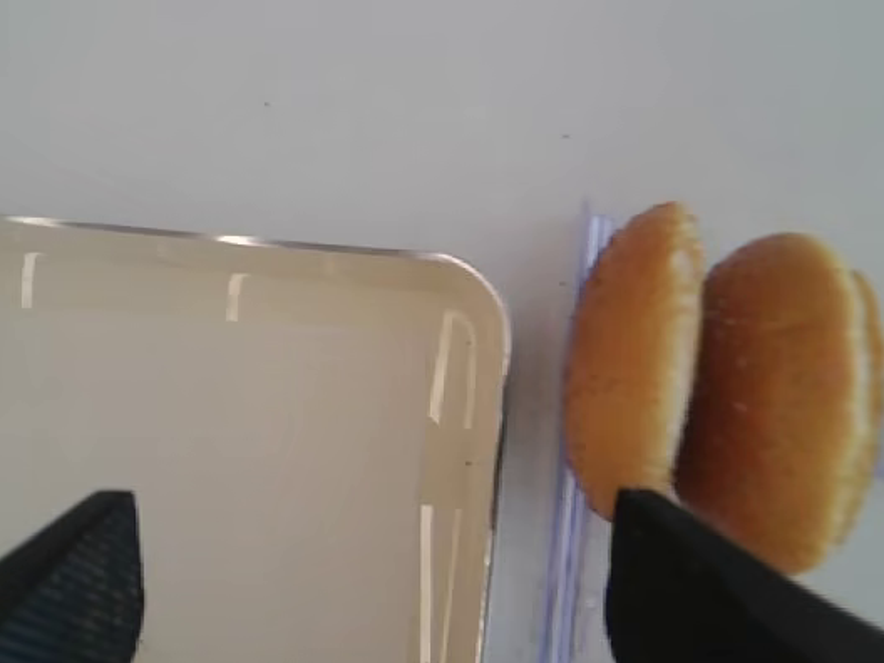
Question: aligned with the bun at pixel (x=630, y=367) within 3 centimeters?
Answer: No

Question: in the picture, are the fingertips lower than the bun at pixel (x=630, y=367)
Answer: Yes

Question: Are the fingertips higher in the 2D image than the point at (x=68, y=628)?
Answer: Yes

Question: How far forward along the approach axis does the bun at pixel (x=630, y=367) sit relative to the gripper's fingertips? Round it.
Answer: 3 inches

